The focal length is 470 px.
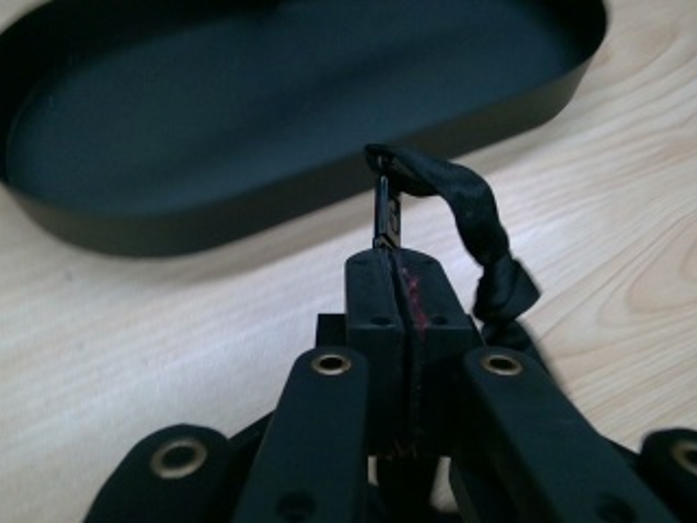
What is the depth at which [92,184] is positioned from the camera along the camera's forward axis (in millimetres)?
199

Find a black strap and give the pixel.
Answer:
[469, 203]

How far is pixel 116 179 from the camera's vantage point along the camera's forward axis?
20.1 centimetres

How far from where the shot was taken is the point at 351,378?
6.9 cm

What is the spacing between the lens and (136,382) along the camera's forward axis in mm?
158

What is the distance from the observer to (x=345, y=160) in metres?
0.176

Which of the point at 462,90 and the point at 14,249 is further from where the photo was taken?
the point at 462,90

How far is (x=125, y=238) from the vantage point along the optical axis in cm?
16.9

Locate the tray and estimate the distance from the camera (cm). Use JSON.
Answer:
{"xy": [153, 223], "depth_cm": 16.2}

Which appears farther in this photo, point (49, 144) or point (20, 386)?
point (49, 144)

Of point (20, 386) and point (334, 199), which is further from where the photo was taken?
point (334, 199)

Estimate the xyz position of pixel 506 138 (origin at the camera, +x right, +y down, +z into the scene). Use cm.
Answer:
(7.4, -5.8, 22.2)

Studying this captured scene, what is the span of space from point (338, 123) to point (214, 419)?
140 mm

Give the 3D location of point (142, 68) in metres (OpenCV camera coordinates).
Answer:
(-0.105, -0.098, 0.237)

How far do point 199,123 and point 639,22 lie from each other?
0.840 ft

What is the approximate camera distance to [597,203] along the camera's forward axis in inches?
8.06

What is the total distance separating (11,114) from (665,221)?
0.293 metres

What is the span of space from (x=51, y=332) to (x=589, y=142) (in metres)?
0.241

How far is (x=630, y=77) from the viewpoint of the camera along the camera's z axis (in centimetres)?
24.9
